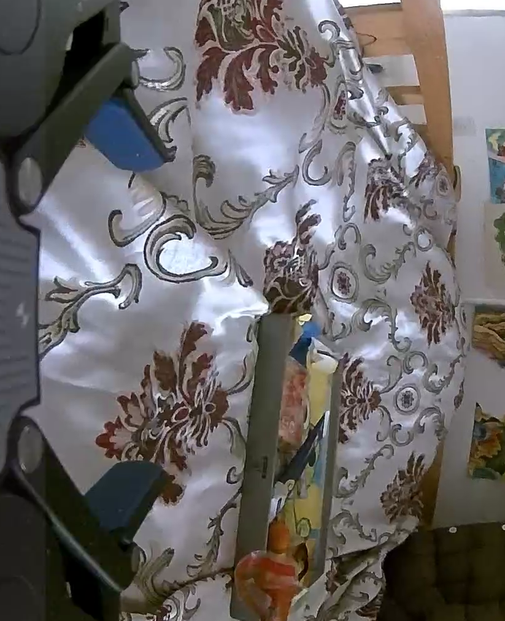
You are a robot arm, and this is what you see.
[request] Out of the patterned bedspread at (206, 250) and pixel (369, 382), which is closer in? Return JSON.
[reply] {"result": "patterned bedspread at (206, 250)"}
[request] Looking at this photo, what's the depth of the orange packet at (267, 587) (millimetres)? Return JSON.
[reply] {"result_mm": 399}
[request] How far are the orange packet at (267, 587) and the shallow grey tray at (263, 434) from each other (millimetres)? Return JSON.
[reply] {"result_mm": 163}
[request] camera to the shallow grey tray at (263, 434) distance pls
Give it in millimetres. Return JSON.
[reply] {"result_mm": 457}
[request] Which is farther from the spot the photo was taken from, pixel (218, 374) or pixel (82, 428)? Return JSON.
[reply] {"result": "pixel (218, 374)"}
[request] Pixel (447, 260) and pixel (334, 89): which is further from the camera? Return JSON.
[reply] {"result": "pixel (447, 260)"}
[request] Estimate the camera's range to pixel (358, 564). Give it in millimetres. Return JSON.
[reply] {"result_mm": 768}
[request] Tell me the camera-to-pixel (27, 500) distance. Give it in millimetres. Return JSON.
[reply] {"result_mm": 58}
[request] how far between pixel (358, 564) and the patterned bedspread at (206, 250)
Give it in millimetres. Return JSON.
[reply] {"result_mm": 747}
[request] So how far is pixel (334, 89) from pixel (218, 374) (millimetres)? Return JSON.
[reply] {"result_mm": 299}
